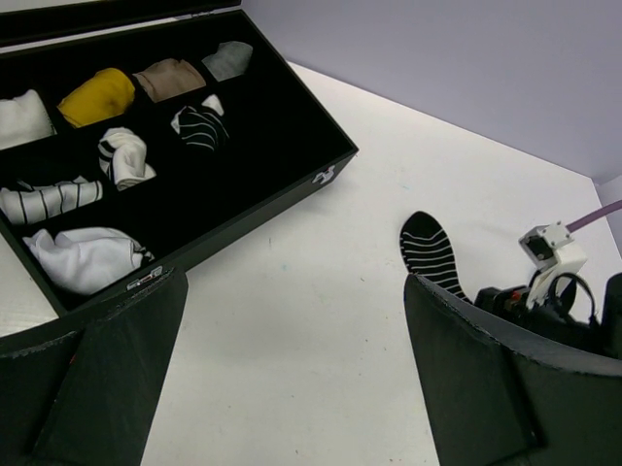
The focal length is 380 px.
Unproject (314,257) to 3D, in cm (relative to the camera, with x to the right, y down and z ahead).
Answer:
(0.6, 2.7, 46.9)

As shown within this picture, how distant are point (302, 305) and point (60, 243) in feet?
0.81

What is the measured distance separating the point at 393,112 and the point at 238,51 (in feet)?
0.93

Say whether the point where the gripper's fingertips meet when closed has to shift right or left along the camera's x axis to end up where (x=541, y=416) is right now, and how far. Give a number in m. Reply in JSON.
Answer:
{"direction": "right", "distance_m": 0.044}

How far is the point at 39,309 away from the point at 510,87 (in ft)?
2.34

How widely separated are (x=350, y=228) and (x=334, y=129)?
13.1cm

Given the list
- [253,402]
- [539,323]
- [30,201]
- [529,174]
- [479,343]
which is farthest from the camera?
[529,174]

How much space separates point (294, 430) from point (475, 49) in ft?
1.88

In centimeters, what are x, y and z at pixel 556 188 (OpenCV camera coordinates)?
(49.7, -9.4, 75.8)

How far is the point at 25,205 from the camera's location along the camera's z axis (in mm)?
319

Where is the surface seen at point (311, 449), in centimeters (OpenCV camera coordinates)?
(0.2, 21.3, 37.6)

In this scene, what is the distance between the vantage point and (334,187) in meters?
0.53

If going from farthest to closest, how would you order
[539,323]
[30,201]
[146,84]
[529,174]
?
[529,174] > [146,84] > [539,323] > [30,201]

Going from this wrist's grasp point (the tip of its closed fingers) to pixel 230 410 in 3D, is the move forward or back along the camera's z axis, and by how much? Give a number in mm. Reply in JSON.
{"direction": "forward", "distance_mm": 213}

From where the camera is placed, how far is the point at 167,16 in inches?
16.94

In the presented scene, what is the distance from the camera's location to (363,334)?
0.45m

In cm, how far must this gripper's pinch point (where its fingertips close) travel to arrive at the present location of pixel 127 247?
23.9

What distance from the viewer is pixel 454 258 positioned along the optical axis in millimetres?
551

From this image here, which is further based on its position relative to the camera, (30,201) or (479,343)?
(30,201)

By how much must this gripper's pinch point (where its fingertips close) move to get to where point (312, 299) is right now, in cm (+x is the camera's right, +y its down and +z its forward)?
(0.9, 5.7, 29.5)

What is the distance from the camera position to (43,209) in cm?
32.5

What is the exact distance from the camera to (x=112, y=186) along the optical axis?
35.1cm

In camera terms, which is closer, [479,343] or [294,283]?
[479,343]

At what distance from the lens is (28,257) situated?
288mm

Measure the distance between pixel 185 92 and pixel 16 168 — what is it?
18.7cm

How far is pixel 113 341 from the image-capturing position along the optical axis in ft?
0.31
